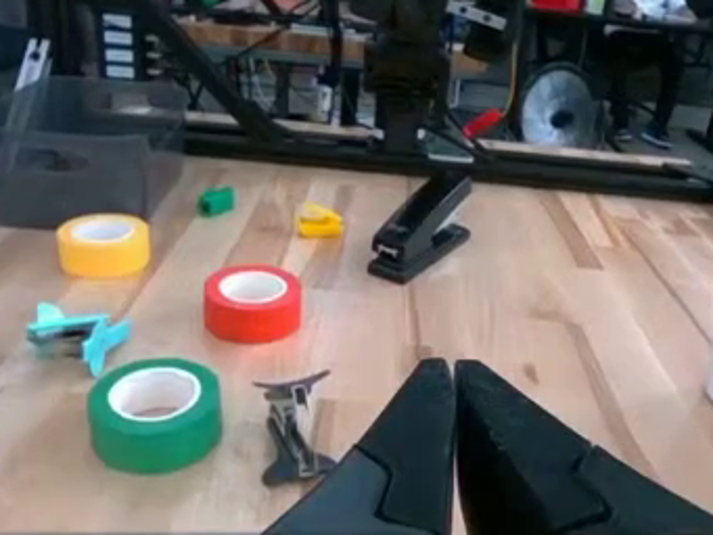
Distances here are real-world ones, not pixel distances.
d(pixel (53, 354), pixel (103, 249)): 4 in.
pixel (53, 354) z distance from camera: 16 in.
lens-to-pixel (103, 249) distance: 19 in.
